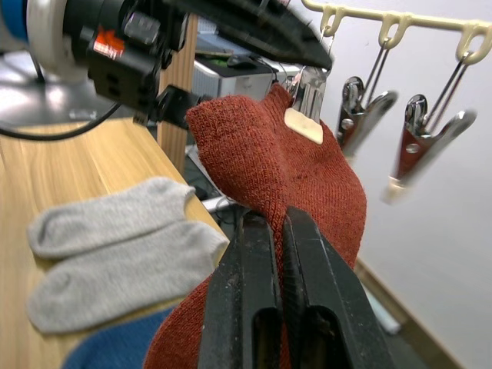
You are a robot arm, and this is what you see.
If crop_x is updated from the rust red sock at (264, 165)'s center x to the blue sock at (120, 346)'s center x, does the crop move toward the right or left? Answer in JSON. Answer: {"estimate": "left"}
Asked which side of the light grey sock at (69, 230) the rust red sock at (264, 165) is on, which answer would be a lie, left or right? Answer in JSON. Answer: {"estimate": "left"}
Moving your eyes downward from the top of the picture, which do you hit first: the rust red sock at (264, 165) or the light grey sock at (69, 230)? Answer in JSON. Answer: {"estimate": "the rust red sock"}
